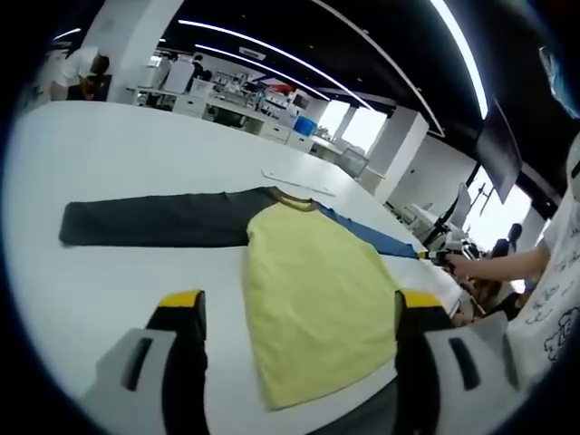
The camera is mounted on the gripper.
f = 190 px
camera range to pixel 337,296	27.4 cm
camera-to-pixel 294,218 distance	41.7 cm
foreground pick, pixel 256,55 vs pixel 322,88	pixel 256,55
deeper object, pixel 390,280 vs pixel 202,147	pixel 202,147
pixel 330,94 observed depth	612.6 cm
